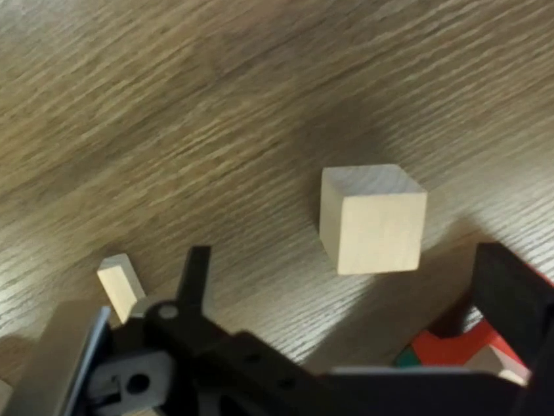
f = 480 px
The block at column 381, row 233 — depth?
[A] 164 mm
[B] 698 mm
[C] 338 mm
[A] 164 mm
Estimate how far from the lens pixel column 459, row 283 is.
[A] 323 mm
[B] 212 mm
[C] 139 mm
[B] 212 mm
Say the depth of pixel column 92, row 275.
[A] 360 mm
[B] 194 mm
[B] 194 mm
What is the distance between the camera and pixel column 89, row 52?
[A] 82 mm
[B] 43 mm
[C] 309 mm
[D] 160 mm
[D] 160 mm
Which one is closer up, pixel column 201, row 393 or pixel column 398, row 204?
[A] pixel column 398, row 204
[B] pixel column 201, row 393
[B] pixel column 201, row 393
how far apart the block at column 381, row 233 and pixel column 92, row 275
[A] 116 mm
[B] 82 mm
[A] 116 mm
